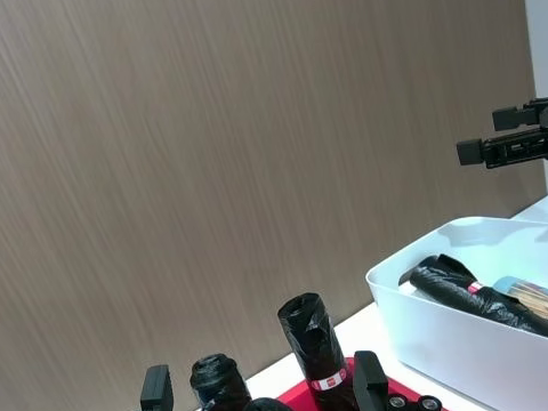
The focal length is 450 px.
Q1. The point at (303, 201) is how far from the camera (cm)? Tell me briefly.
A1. I'd say 61.4 cm.

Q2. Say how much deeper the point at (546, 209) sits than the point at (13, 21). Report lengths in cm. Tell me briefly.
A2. It's 37.4 cm farther away.

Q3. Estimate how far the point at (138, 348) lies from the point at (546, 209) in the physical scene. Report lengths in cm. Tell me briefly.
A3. About 71.3 cm apart.

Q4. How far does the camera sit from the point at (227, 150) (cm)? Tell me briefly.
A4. It's about 55.5 cm away.

